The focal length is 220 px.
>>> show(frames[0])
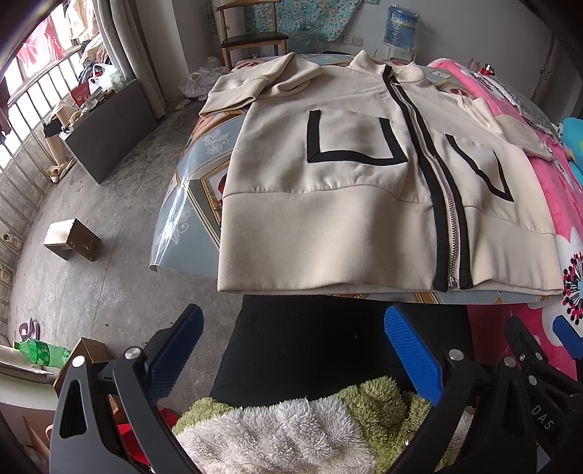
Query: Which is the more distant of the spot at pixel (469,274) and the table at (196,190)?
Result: The table at (196,190)
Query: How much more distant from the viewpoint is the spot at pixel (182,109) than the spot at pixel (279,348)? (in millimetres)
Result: 1041 millimetres
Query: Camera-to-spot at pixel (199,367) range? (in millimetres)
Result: 602 millimetres
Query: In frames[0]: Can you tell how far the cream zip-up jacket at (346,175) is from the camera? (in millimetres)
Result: 223 millimetres
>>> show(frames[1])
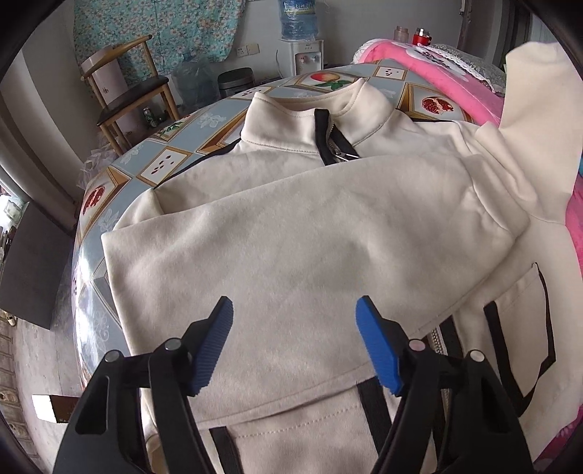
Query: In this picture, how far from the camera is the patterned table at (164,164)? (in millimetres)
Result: 258 millimetres
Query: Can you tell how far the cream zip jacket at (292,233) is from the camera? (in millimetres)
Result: 168 millimetres
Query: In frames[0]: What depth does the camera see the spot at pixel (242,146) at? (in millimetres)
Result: 247 millimetres
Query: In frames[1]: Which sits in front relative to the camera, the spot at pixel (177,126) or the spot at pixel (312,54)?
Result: The spot at pixel (177,126)
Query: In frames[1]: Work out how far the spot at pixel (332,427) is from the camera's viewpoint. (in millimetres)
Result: 110 millimetres
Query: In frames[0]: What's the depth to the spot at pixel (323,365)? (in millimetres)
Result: 203 millimetres
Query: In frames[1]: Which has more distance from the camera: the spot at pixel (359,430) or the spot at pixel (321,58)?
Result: The spot at pixel (321,58)
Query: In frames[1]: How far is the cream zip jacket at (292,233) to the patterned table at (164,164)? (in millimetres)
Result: 223 millimetres
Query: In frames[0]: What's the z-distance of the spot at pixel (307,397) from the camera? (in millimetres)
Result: 180 millimetres
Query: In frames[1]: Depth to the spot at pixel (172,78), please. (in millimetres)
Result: 1052 millimetres
